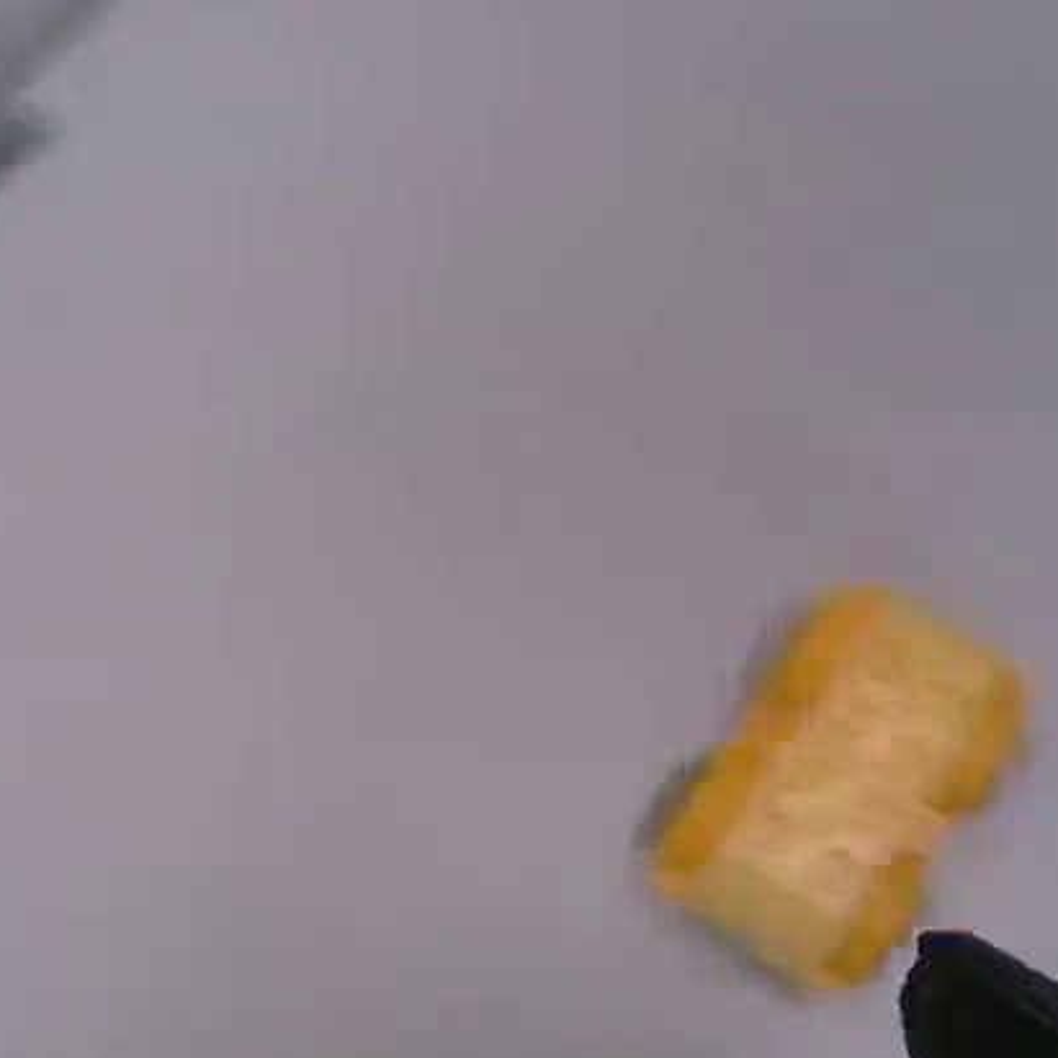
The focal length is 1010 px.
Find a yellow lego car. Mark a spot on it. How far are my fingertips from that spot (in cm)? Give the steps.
Where the fingertips would meet: at (423, 992), depth ≈ 9.5 cm
Yellow lego car: at (886, 719), depth ≈ 23.2 cm
Forward = object depth − fingertip depth = 23.2 − 9.5 = 13.7 cm
Right of the fingertips ≈ 10.8 cm
Down from the fingertips ≈ -1.3 cm
Distance = √(forward² + right² + down²) = √(13.7² + 10.8² + (-1.3)²) = 17.5 cm
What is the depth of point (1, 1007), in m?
0.279
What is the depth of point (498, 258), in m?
0.330
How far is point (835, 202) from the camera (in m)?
0.315
